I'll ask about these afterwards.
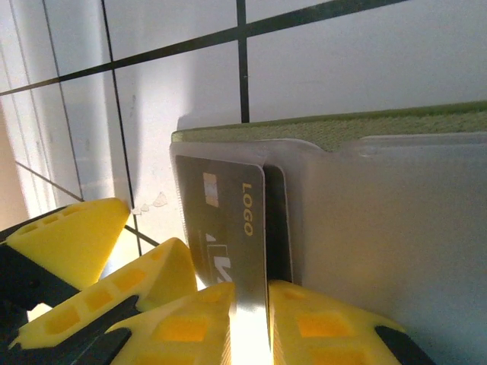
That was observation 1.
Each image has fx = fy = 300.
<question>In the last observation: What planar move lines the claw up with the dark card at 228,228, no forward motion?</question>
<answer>0.007 metres left, 0.014 metres up</answer>
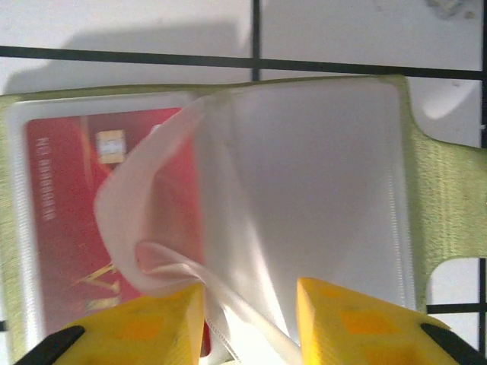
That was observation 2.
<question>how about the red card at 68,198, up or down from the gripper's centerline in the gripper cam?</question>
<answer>up</answer>
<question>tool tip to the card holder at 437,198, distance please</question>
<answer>0.090 metres</answer>
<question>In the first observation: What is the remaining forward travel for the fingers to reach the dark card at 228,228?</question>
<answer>0.017 metres</answer>
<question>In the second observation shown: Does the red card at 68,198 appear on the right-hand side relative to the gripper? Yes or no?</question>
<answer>no</answer>
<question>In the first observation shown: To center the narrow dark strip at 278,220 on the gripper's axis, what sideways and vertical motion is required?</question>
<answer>0.009 metres right, 0.021 metres up</answer>
